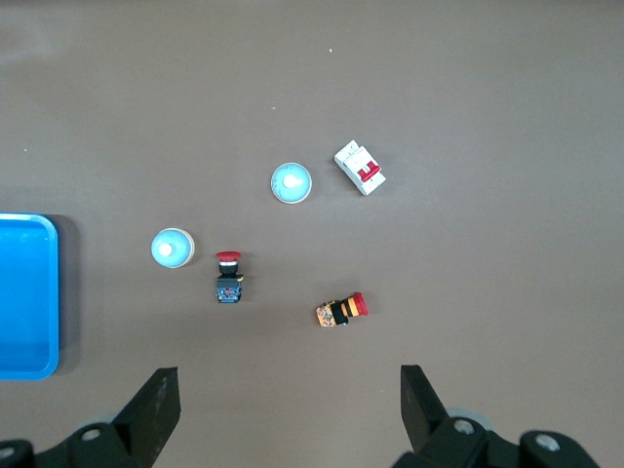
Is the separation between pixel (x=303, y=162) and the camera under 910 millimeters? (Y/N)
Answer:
Y
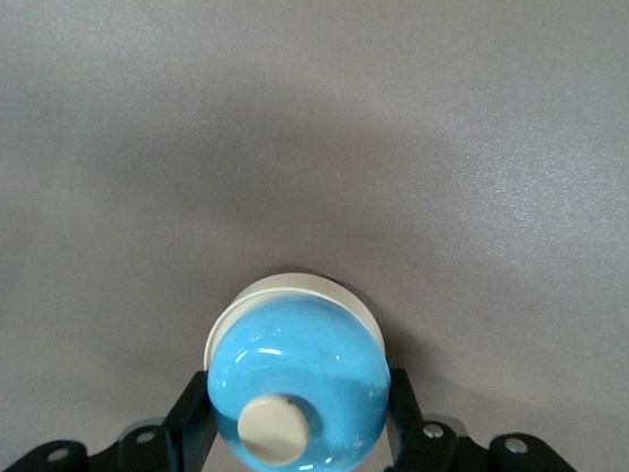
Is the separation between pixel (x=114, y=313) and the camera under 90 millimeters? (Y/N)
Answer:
N
